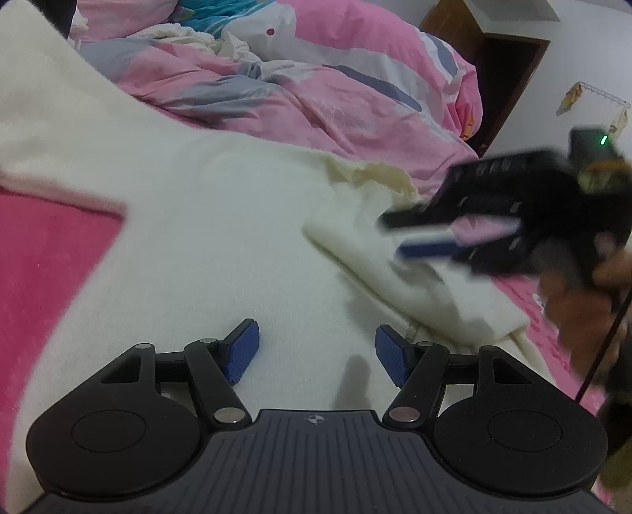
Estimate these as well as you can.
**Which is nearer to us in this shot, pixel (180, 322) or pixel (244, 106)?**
pixel (180, 322)

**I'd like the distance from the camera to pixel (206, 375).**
around 80mm

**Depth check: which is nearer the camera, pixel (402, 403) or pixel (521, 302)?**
pixel (402, 403)

